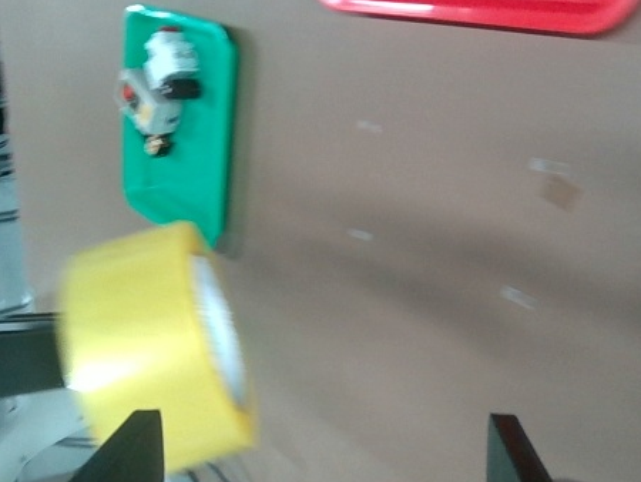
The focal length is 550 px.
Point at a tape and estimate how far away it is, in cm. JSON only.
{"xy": [150, 342], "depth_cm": 28.7}
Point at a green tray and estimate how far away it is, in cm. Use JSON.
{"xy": [181, 186], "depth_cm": 88.2}
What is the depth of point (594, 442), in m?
0.514
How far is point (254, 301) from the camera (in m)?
0.823
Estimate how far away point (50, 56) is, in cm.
112.1
